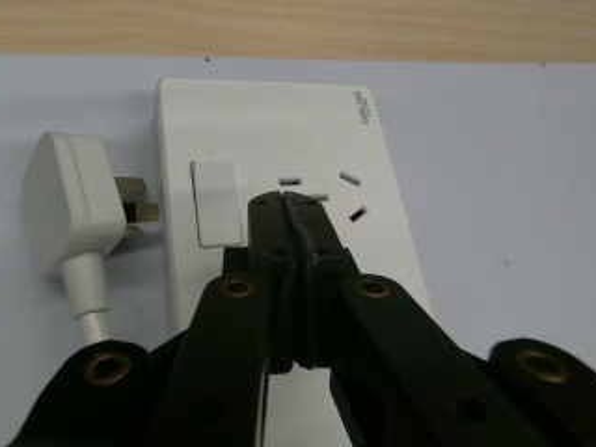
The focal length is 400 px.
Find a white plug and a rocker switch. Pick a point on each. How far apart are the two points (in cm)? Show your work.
White plug: pixel (71, 200), depth ≈ 10.7 cm
Rocker switch: pixel (216, 202), depth ≈ 13.1 cm
Offset in the image plane ≈ 3.7 cm
Depth offset = 13.1 − 10.7 = 2.4 cm
Distance = √(offset in the image plane² + depth offset²) = √(3.7² + 2.4²) = 4.4 cm
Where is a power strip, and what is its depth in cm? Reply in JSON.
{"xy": [280, 131], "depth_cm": 14.7}
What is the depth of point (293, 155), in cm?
14.5
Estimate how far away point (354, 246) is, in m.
0.138
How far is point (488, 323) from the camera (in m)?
0.170
